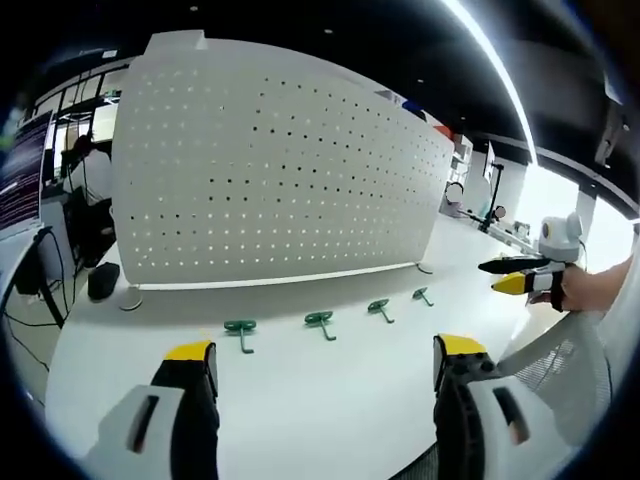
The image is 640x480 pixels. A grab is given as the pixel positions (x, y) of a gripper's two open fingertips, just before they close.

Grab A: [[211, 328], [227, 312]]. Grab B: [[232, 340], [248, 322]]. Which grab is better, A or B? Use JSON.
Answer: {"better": "B", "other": "misses"}

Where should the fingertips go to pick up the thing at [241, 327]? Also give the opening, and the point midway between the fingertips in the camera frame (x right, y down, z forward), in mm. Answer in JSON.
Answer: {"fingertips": [[209, 325], [271, 330]], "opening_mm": 87, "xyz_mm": [-113, 114, 255]}

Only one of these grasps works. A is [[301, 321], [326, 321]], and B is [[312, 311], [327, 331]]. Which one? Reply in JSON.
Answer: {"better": "B", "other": "finger_hits_object"}

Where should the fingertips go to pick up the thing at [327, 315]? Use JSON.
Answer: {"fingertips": [[311, 334], [315, 308]]}

